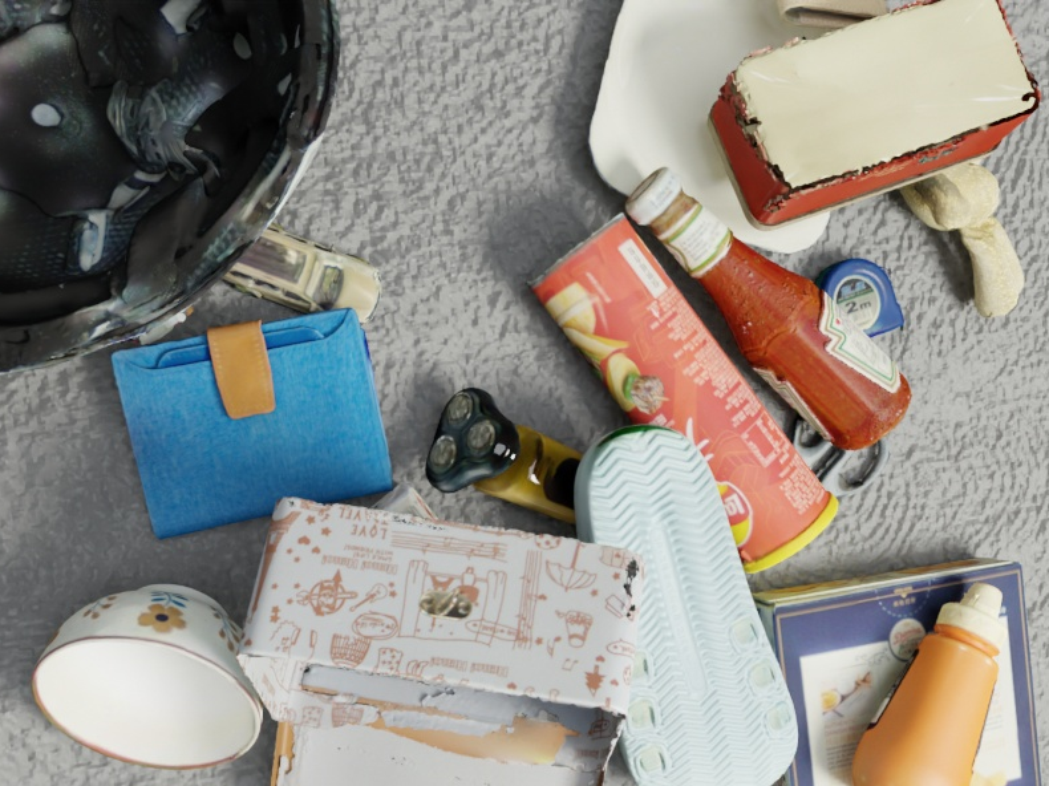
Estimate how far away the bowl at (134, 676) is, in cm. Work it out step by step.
Edge pixels: (31, 687), (253, 689)
Actual size across the line of sight ≈ 11.5 cm
Size in pixels = sqrt((253 - 31)^2 + (689 - 687)^2) = 222 px
Focal length ≈ 1220 px
Distance from the camera = focal length * actual size / size in pixels = 1220 * 11.5 / 222 = 63.2 cm
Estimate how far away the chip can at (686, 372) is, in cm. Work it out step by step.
Edge pixels: (572, 249), (797, 553)
Actual size across the line of sight ≈ 22.0 cm
Size in pixels = sqrt((797 - 572)^2 + (553 - 249)^2) = 378 px
Distance from the camera = focal length * actual size / size in pixels = 1220 * 22.0 / 378 = 71.0 cm
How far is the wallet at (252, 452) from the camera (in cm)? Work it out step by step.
Edge pixels: (131, 447), (378, 397)
Actual size across the line of sight ≈ 13.6 cm
Size in pixels = sqrt((378 - 131)^2 + (447 - 397)^2) = 252 px
Distance from the camera = focal length * actual size / size in pixels = 1220 * 13.6 / 252 = 65.8 cm
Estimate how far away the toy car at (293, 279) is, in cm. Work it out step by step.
Edge pixels: (243, 252), (376, 305)
Actual size across the line of sight ≈ 7.9 cm
Size in pixels = sqrt((376 - 243)^2 + (305 - 252)^2) = 143 px
Distance from the camera = focal length * actual size / size in pixels = 1220 * 7.9 / 143 = 67.4 cm
